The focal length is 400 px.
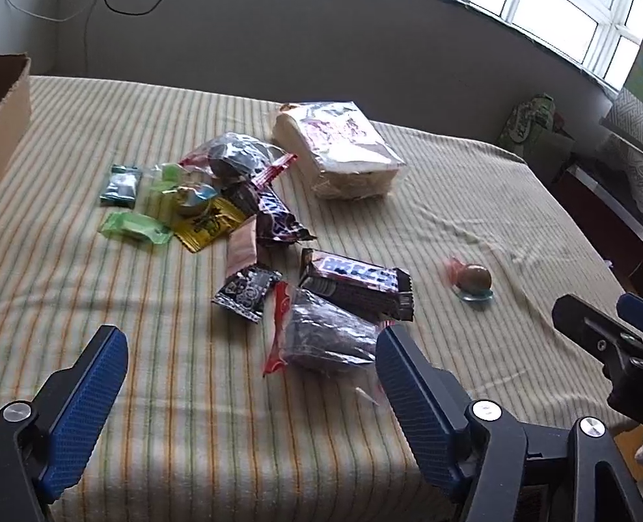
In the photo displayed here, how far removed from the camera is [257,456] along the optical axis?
0.530ft

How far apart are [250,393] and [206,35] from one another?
28.04 inches

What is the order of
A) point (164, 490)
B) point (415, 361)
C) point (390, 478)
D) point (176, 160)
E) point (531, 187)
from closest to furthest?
point (415, 361) → point (164, 490) → point (390, 478) → point (176, 160) → point (531, 187)

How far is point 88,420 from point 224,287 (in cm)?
14.0

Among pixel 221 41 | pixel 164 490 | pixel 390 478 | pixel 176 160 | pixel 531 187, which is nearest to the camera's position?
pixel 164 490

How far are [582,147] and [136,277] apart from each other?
130.6 centimetres

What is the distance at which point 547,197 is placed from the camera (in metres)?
0.48

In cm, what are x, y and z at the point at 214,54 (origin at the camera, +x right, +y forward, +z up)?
(-20.0, 69.0, 40.4)

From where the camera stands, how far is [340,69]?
767 mm

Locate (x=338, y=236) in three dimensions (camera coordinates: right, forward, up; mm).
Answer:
(13, 292, 18)

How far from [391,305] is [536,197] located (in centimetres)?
34.7

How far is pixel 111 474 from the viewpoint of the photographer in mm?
131

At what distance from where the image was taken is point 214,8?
627mm

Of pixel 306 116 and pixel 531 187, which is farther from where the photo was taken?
pixel 531 187

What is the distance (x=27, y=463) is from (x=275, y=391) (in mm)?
139

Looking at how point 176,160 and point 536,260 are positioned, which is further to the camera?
point 536,260

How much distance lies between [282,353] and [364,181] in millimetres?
183

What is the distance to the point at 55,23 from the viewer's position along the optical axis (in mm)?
551

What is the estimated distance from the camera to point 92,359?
86 millimetres

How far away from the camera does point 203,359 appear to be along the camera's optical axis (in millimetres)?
187

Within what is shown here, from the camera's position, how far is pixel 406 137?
1.528ft

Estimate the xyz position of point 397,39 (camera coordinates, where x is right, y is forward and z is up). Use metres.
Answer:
(0.177, 0.743, 0.457)

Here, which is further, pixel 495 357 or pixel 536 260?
pixel 536 260
